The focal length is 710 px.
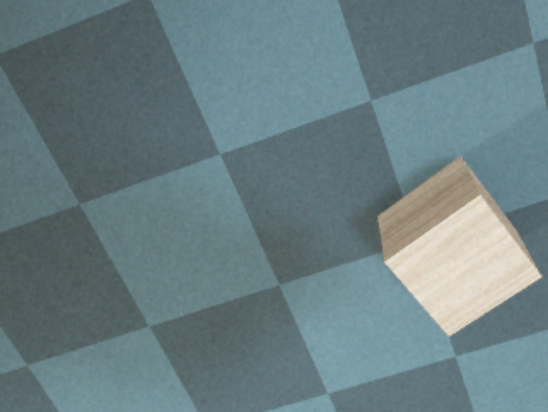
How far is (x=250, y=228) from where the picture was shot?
0.23 metres

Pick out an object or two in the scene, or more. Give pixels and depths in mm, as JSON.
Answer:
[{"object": "cube", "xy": [454, 248], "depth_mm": 191}]

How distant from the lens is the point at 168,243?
0.23m

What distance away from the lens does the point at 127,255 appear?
0.771ft

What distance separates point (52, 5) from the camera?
206mm

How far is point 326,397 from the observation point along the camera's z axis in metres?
0.25

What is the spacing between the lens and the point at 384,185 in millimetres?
219

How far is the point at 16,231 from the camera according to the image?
0.23 metres
